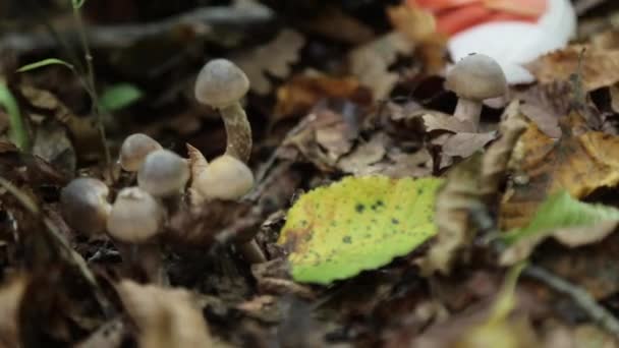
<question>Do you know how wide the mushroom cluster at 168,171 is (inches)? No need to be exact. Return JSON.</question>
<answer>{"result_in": 3}</answer>
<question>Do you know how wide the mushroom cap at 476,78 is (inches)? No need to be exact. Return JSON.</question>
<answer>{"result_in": 1}</answer>
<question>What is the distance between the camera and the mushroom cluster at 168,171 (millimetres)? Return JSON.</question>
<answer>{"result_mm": 403}</answer>
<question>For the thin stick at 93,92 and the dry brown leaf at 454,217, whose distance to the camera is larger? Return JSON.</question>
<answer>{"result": "thin stick"}</answer>
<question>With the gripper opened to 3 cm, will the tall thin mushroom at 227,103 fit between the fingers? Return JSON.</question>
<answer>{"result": true}</answer>
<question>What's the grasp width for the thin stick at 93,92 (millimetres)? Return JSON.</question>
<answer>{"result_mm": 3}</answer>
